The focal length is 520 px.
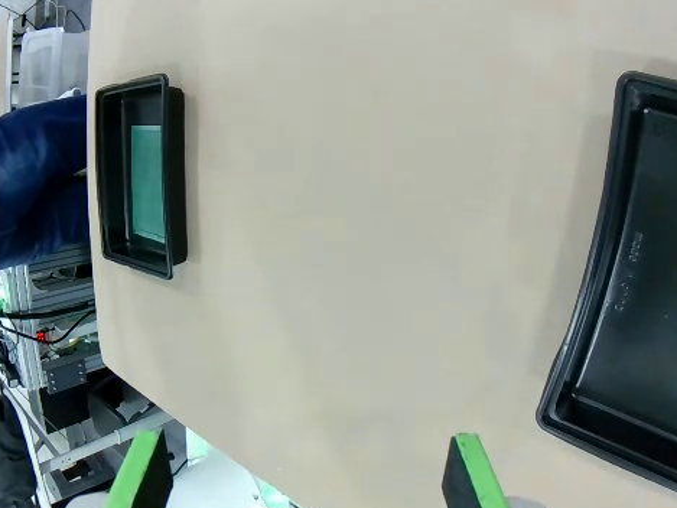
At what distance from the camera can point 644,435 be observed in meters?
0.238

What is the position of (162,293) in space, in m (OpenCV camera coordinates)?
(-0.188, 0.041, 0.529)

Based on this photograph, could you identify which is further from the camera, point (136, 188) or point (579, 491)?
point (136, 188)

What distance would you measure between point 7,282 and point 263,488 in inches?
45.84

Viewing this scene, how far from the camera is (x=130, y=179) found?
1.742 feet

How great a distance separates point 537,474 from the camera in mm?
294

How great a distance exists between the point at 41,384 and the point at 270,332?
57.55 inches

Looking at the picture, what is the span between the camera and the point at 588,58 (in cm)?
24.2

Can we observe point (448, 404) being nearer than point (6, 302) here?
Yes

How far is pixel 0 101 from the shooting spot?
47.92 inches

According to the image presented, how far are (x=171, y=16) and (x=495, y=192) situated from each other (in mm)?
354

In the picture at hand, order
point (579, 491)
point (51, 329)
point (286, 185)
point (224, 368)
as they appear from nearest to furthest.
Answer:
point (579, 491), point (286, 185), point (224, 368), point (51, 329)

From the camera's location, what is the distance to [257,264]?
0.425 meters

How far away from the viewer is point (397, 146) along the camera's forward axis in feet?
1.070

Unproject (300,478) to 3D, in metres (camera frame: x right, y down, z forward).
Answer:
(-0.032, 0.203, 0.438)

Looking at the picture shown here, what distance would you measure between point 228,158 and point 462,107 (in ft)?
0.700

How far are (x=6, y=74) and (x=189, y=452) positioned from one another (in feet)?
3.734

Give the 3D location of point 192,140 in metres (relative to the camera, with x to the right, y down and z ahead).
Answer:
(-0.132, -0.106, 0.454)

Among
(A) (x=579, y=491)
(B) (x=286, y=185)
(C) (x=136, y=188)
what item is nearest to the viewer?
(A) (x=579, y=491)

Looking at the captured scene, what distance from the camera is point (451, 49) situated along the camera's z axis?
0.954 feet

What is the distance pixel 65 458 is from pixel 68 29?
89.59 inches

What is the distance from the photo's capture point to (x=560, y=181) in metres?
0.265
